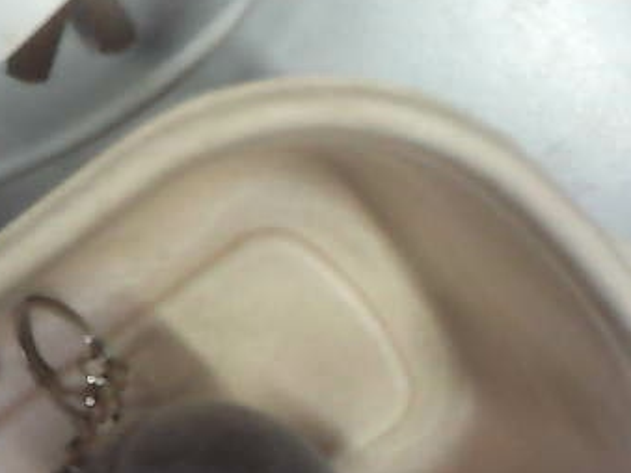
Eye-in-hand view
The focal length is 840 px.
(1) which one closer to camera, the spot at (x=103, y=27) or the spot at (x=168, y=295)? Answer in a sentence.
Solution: I'd say the spot at (x=103, y=27).
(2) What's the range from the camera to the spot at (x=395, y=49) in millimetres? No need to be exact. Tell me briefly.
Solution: Estimated at 142 millimetres.
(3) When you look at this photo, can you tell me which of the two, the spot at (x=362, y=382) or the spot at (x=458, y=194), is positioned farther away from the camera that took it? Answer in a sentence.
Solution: The spot at (x=362, y=382) is further away.
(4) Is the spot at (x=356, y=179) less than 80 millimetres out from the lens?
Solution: nope
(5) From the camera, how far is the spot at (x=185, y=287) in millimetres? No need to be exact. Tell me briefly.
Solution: Estimated at 147 millimetres.
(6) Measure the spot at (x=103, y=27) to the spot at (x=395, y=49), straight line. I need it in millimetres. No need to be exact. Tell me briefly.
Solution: Approximately 48 millimetres.
